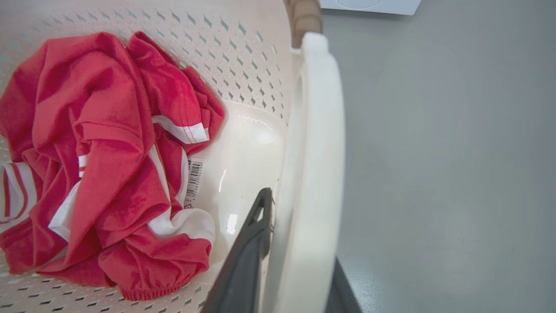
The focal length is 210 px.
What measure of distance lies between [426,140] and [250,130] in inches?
6.14

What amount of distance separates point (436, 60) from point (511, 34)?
7.4 cm

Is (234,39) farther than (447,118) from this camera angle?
No

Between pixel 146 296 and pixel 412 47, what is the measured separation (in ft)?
1.022

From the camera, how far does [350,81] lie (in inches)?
8.44

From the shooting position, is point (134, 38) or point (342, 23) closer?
point (134, 38)

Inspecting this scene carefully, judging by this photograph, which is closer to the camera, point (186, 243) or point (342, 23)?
point (186, 243)

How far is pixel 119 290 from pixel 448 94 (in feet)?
1.027

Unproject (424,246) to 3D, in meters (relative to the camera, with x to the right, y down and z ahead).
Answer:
(0.120, 0.060, 0.175)

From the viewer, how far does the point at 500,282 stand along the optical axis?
0.158 m

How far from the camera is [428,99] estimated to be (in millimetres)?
193

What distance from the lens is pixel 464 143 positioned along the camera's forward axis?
0.180 meters

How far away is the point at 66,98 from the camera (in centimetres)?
14.8

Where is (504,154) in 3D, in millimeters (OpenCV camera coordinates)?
(187, -15, 171)

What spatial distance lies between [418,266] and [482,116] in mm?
139

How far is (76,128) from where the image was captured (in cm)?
15.0

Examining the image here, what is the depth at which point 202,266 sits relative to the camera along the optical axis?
167 mm

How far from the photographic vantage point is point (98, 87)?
0.514ft

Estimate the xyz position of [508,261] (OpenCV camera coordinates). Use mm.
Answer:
(179, 69, 159)

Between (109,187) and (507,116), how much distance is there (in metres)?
0.322

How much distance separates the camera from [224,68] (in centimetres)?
16.0
